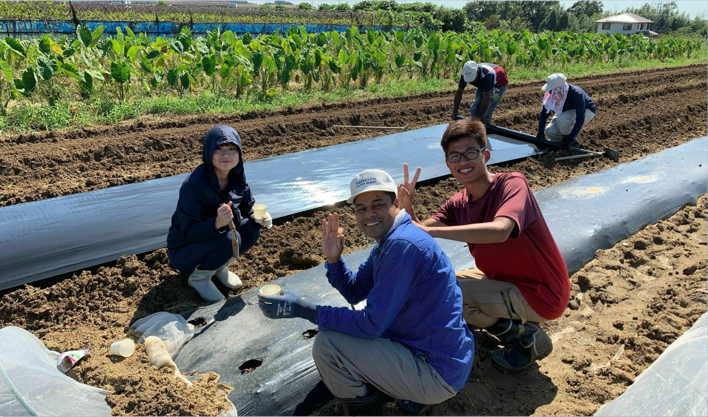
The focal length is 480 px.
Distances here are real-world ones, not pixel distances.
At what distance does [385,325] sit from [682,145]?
6167 mm

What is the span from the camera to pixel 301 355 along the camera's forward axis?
252 cm

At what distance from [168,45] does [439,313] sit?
381 inches

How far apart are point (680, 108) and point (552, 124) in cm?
418

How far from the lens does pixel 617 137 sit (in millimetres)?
7535

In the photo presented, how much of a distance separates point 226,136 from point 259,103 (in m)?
6.24

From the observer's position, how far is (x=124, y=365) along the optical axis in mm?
2340

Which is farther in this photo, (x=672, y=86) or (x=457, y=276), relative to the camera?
(x=672, y=86)

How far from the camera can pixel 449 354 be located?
80.7 inches

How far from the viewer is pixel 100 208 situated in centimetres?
393

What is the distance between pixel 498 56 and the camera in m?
14.4

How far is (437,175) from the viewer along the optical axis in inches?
216

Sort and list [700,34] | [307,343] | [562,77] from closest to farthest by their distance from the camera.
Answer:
1. [307,343]
2. [562,77]
3. [700,34]

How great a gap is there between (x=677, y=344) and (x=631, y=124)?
22.3 feet

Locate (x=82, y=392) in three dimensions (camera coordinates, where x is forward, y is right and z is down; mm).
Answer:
(2039, -1151, 778)

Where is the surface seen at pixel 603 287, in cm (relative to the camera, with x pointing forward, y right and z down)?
(357, 185, 59)

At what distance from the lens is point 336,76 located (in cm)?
1179

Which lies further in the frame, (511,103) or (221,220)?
(511,103)

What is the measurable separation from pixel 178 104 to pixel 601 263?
692cm

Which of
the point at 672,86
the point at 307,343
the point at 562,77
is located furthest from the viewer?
the point at 672,86

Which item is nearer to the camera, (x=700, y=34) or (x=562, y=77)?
(x=562, y=77)

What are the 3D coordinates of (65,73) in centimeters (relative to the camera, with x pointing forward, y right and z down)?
(779, -467, -218)

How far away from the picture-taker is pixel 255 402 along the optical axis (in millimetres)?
2271
